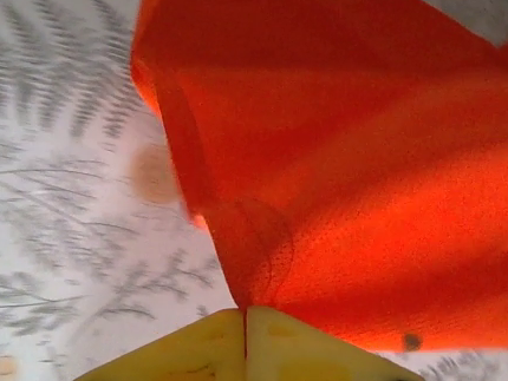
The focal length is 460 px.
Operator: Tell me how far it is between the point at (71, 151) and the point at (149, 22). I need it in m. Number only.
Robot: 0.103
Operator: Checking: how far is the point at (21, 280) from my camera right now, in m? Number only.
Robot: 0.258
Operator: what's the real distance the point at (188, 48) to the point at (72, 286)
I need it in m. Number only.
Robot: 0.172
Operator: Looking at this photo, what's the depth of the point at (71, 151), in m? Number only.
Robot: 0.274
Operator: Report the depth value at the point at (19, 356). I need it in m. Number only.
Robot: 0.255
